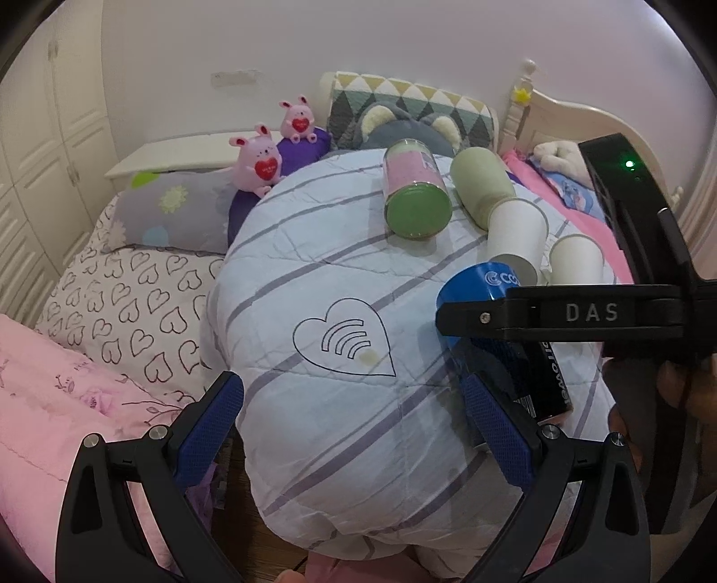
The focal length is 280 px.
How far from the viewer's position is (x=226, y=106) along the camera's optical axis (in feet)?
3.334

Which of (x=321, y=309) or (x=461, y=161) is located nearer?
(x=321, y=309)

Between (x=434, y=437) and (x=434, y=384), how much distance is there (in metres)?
0.037

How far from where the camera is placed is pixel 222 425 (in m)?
0.087

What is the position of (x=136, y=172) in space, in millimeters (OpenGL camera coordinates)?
(-966, 542, -858)

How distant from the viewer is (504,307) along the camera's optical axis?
102mm

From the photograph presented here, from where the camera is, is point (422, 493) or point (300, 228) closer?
point (422, 493)

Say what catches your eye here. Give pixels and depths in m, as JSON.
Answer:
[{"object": "striped quilt", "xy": [323, 269], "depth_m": 0.223}, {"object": "grey flowered pillow", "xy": [170, 211], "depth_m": 0.759}, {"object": "printed heart", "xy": [343, 341], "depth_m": 0.183}, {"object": "heart-print sheet", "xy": [126, 305], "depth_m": 0.634}]

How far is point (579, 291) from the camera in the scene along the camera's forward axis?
0.075 meters

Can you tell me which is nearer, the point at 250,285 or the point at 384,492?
the point at 384,492

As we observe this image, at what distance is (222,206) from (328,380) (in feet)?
2.591

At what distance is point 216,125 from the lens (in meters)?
1.094

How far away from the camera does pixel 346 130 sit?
35.00 inches

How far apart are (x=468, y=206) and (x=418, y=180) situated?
0.377 feet

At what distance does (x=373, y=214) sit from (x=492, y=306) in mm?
199

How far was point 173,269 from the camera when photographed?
0.743m

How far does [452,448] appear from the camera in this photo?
0.141m

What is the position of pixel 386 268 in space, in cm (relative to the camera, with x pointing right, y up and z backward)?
(2.8, 2.1, -23.3)
